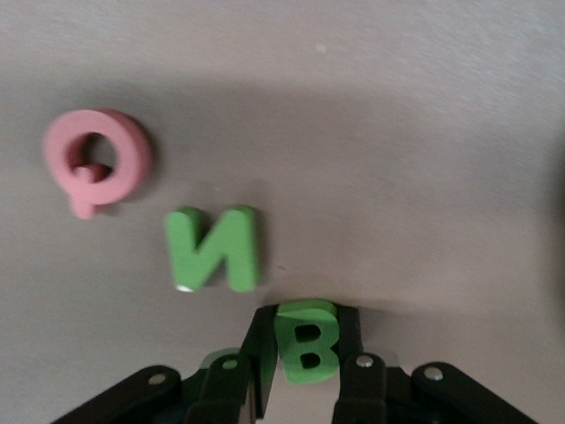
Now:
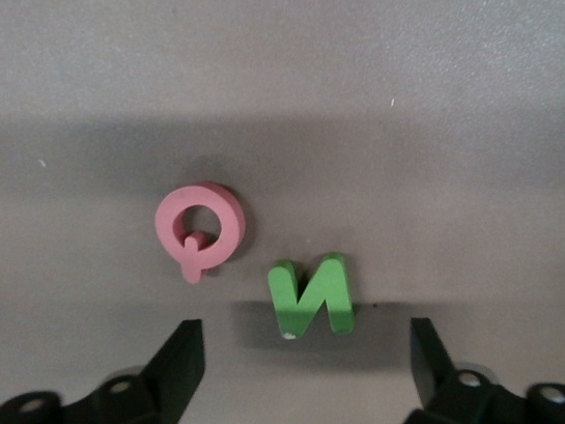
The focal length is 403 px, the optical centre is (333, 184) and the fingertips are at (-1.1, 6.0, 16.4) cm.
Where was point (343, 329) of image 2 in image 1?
[243, 287]
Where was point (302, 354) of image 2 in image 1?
[197, 314]
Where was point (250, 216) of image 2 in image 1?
[157, 154]
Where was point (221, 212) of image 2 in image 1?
[121, 144]
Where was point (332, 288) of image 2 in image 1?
[233, 241]
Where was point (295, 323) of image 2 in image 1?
[190, 274]
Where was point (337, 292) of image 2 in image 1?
[238, 247]
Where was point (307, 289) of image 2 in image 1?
[205, 239]
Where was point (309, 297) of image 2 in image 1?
[207, 248]
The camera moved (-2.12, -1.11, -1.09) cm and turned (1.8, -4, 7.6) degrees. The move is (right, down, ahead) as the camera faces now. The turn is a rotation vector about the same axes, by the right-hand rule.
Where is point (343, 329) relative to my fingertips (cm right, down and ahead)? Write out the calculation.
Same point in image 1: (243, 287)
Lens distortion: small
With the camera's turn undone = (243, 287) rotated by (-1.8, 4, -7.6) degrees = (287, 308)
Disparity in x = 287 - 343 = -56 px
Pixels from centre = 287 - 333 = -46 px
Depth = (focal length · move right - pixels from centre · move ahead) / disparity = (403 · (-2.12) - (-46) · (-1.09)) / (-56) = (-854.36 - 50.14) / (-56) = -904.5 / (-56) = 16.2 cm
Right of the camera = (x - centre x) · depth / focal length = (343 - 333) · 16.2 / 403 = 0.4 cm
Down from the camera = (y - centre y) · depth / focal length = (329 - 184) · 16.2 / 403 = 5.8 cm
From the fingertips = (right, down, depth) - fingertips = (0.4, 5.8, 16.2) - (-1.1, 6.0, 16.4) = (1.5, -0.2, -0.2) cm
Would closing now pinch that exact spot? yes
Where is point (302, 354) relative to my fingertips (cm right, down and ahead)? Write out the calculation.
Same point in image 1: (197, 314)
Lens distortion: small
With the camera's turn undone = (197, 314) rotated by (-1.8, 4, -7.6) degrees = (245, 340)
Disparity in x = 245 - 302 = -57 px
Pixels from centre = 245 - 333 = -88 px
Depth = (focal length · move right - pixels from centre · move ahead) / disparity = (403 · (-2.12) - (-88) · (-1.09)) / (-57) = (-854.36 - 95.92) / (-57) = -950.28 / (-57) = 16.7 cm
Right of the camera = (x - centre x) · depth / focal length = (302 - 333) · 16.7 / 403 = -1.3 cm
Down from the camera = (y - centre y) · depth / focal length = (354 - 184) · 16.7 / 403 = 7.0 cm
From the fingertips = (right, down, depth) - fingertips = (-1.3, 7.0, 16.7) - (-1.1, 6.0, 16.4) = (-0.2, 1.0, 0.3) cm
Would closing now pinch that exact spot? maybe
